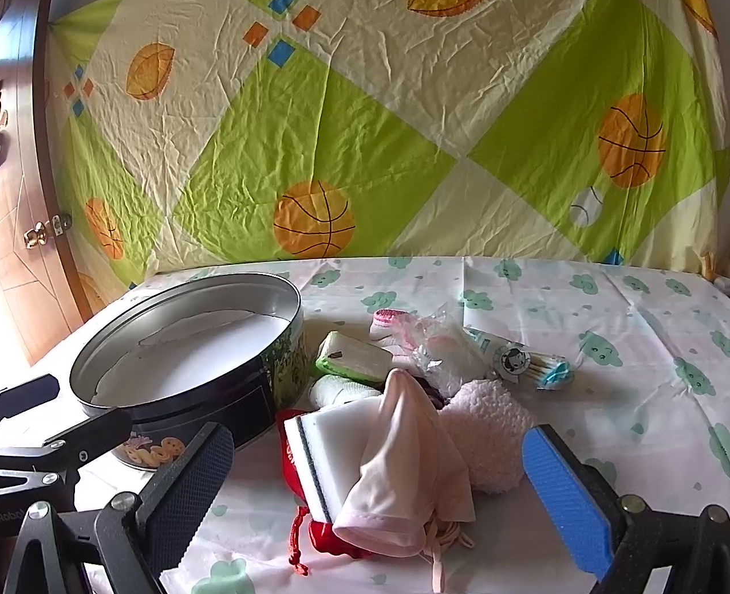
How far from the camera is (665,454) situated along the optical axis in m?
0.173

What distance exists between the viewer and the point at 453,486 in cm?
17.8

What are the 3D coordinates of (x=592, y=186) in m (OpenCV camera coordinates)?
(0.361, -0.186, 0.461)

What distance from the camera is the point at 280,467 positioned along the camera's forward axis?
0.233m

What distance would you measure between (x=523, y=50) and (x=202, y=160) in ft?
1.847

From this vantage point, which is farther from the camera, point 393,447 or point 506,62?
point 506,62

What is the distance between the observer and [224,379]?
23.2 cm

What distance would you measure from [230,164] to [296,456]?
54.5 cm

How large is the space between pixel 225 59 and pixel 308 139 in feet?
0.734

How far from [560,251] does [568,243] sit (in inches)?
0.83

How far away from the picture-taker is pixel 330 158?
1.720ft

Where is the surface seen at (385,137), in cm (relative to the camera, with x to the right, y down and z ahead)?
(2.8, -24.1, 49.4)

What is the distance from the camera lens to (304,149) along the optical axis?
1.719ft

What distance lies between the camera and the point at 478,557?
5.94 inches

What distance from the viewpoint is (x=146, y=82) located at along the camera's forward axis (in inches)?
19.78

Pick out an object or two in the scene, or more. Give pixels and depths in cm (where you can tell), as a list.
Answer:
- red pouch [327, 532]
- fluffy pink ball [488, 435]: 19.6 cm
- white sponge [316, 446]: 15.1 cm
- cloud-print tablecloth [659, 389]: 23.3 cm
- pink cloth [407, 475]: 14.2 cm
- desk [659, 343]: 29.2 cm

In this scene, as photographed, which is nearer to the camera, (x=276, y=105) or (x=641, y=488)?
(x=641, y=488)

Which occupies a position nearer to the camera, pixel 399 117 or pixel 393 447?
pixel 393 447
